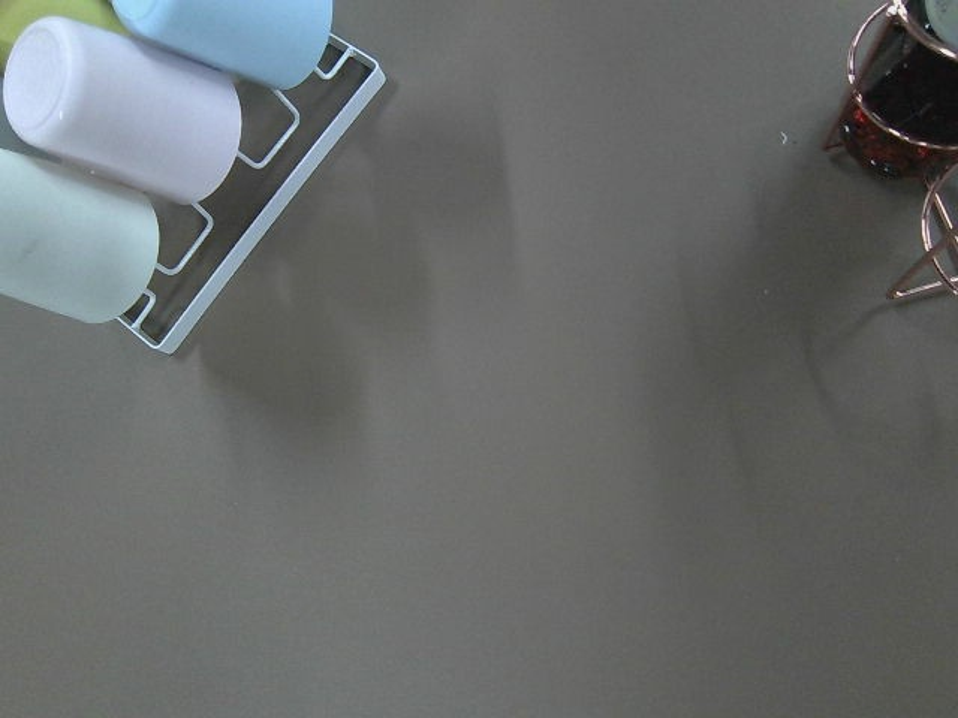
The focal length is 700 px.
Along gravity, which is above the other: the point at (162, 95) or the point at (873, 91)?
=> the point at (162, 95)
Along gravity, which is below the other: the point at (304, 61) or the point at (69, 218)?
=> the point at (304, 61)
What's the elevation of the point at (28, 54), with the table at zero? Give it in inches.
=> roughly 6.1 in
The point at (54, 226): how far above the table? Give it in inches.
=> roughly 5.3 in
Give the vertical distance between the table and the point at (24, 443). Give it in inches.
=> roughly 0.0 in
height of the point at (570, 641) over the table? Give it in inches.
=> roughly 0.0 in
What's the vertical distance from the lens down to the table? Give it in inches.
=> roughly 14.8 in
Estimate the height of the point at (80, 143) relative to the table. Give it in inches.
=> roughly 5.4 in
